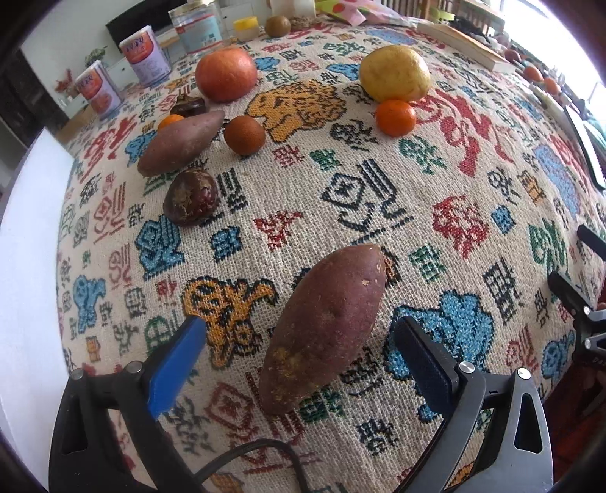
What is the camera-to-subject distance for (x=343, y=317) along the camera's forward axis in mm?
87

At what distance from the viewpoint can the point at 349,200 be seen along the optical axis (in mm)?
145

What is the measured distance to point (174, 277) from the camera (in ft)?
0.457

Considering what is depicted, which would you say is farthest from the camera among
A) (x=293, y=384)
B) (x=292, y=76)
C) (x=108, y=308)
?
(x=292, y=76)

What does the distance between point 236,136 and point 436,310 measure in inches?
6.73

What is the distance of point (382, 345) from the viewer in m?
0.111

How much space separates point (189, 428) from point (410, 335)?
139 mm

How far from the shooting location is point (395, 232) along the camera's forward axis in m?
0.133

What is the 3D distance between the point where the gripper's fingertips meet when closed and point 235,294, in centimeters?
3.8

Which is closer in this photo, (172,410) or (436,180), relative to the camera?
(172,410)

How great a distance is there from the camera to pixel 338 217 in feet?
0.459

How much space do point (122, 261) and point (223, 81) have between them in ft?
0.620

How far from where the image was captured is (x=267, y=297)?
5.03 inches

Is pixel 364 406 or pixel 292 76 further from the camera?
pixel 292 76

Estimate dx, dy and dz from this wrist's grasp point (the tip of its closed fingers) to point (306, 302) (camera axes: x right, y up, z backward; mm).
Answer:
(3, 13, 35)

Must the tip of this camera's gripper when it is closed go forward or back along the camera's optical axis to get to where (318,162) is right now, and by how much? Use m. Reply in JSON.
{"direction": "forward", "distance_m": 0.028}

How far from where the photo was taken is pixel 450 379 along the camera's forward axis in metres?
0.058

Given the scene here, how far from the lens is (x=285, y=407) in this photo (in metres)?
0.094

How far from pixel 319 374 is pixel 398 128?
17.4 cm

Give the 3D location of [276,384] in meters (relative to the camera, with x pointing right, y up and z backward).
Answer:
(-0.010, -0.060, -0.092)

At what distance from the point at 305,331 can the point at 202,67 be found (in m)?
0.248

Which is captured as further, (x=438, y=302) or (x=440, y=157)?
(x=440, y=157)

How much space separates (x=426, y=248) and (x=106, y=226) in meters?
0.267

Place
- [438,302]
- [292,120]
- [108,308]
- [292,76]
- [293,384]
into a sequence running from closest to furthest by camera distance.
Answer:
[293,384] < [438,302] < [108,308] < [292,120] < [292,76]

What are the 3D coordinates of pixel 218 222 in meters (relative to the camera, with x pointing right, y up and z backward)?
(-0.054, 0.019, -0.150)

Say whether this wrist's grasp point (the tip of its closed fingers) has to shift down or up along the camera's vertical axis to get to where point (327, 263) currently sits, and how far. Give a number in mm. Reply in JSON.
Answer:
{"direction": "up", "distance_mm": 29}

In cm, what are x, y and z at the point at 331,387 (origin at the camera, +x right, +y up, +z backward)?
(1.7, -7.1, -10.6)
